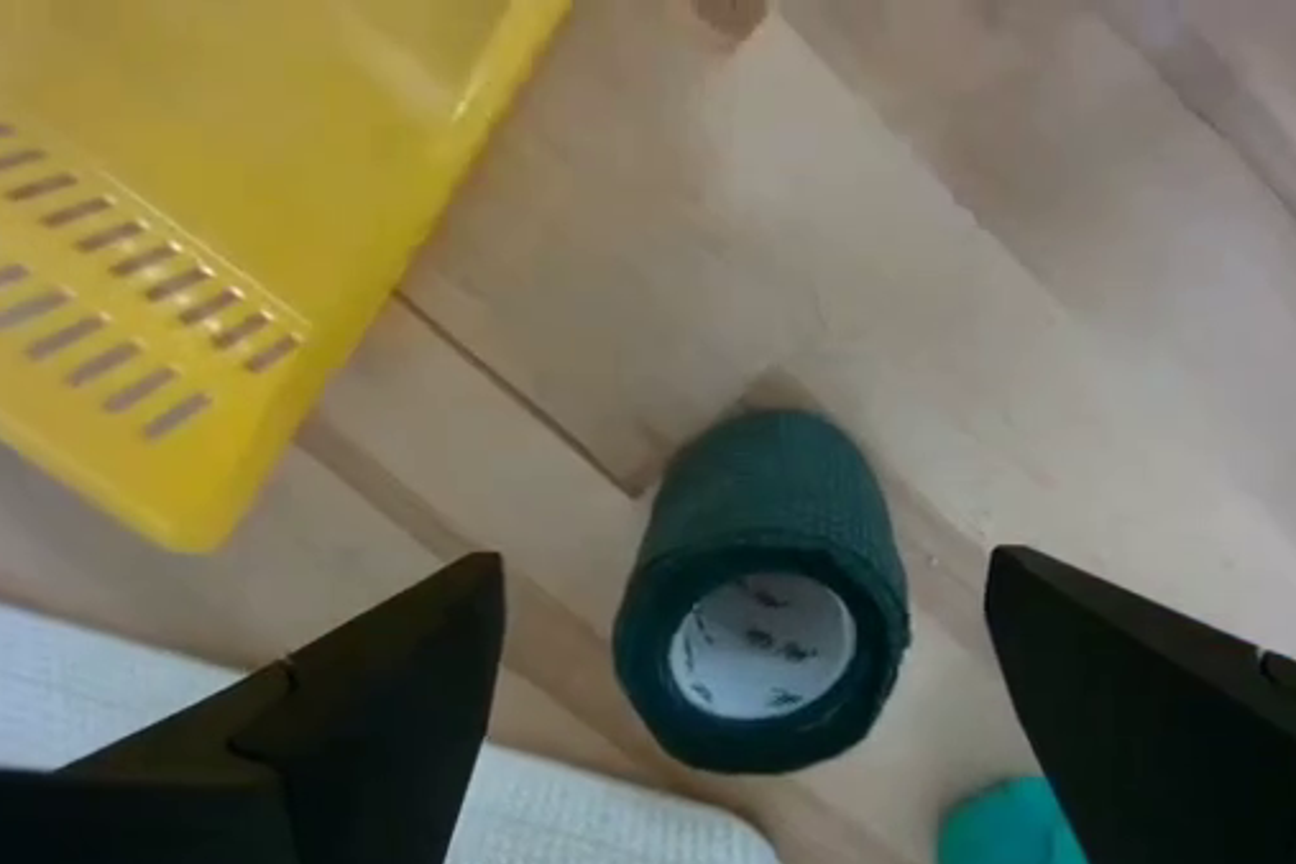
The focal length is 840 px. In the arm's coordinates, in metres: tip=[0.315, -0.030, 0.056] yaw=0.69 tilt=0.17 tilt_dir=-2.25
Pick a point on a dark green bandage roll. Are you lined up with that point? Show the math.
Dark green bandage roll: pixel (763, 617)
Where the gripper would land: (773, 552)
Error right in the image ≈ -0.002 m
Error up in the image ≈ -0.021 m
Image right, in the arm's axes = (cos(yaw), sin(yaw)) = (cos(0.69), sin(0.69)) = (0.771, 0.637)
Image up, in the arm's axes = (-sin(yaw), cos(yaw)) = (-0.637, 0.771)
Move = error right × image right + error up × image up = -0.002 × (0.771, 0.637) + (-0.021) × (-0.637, 0.771) = (0.012, -0.017) m
Goal = tip + move = (0.315, -0.030) + (0.012, -0.017) = (0.327, -0.047) m
Distance to move = √(0.012² + (-0.017)²) = 0.021 m
Lined up (within 0.02 m)? 0.021 ≥ 0.02, so no
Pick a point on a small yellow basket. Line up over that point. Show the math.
Small yellow basket: pixel (172, 164)
Where the gripper would land: (773, 552)
Error right in the image ≈ -0.123 m
Error up in the image ≈ 0.049 m
Image right, in the arm's axes = (cos(yaw), sin(yaw)) = (cos(0.69), sin(0.69)) = (0.771, 0.637)
Image up, in the arm's axes = (-sin(yaw), cos(yaw)) = (-0.637, 0.771)
Move = error right × image right + error up × image up = -0.123 × (0.771, 0.637) + 0.049 × (-0.637, 0.771) = (-0.126, -0.041) m
Goal = tip + move = (0.315, -0.030) + (-0.126, -0.041) = (0.189, -0.071) m
Distance to move = √((-0.126)² + (-0.041)²) = 0.133 m
Lined up before moving (within 0.02 m)? 0.133 ≥ 0.02, so no
